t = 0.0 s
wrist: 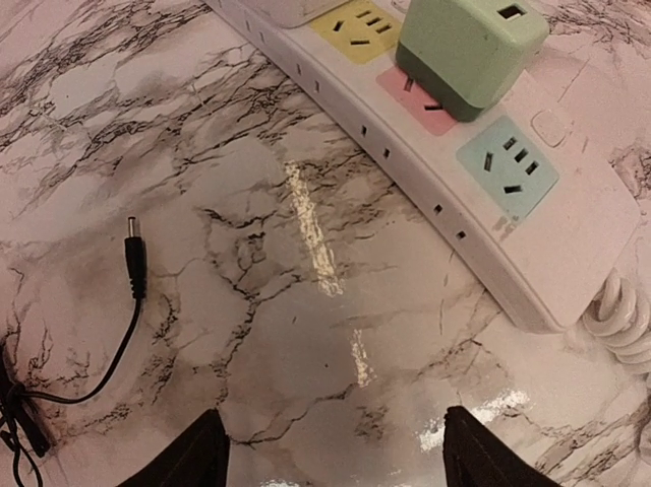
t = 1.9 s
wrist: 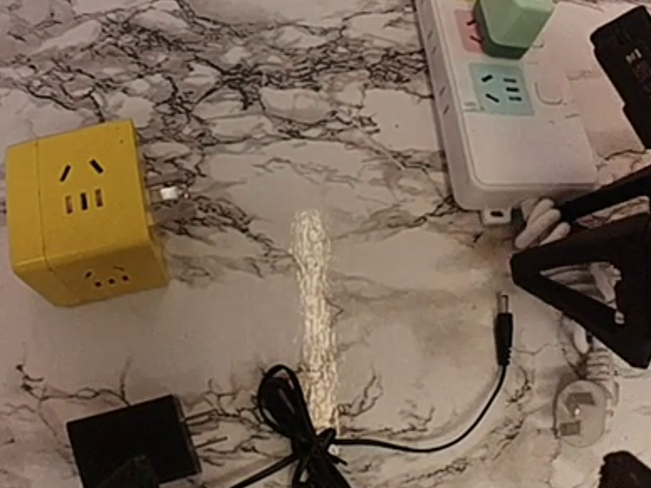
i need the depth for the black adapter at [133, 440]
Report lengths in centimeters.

The depth is 21.5 cm.

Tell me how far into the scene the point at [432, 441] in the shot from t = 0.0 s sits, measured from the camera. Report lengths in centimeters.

12.3 cm or so.

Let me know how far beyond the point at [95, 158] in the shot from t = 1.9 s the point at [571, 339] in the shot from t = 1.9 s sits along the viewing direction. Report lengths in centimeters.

6.1 cm farther.

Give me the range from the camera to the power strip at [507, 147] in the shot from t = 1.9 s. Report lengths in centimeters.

Depth: 28.0 cm.

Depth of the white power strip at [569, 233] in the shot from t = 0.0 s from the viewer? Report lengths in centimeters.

10.7 cm, roughly.

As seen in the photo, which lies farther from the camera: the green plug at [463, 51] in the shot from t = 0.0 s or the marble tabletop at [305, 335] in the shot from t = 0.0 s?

I think the marble tabletop.

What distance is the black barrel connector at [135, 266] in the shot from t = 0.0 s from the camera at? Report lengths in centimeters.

The depth is 13.1 cm.

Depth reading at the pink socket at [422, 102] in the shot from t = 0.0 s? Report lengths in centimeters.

Maybe 11.7 cm.

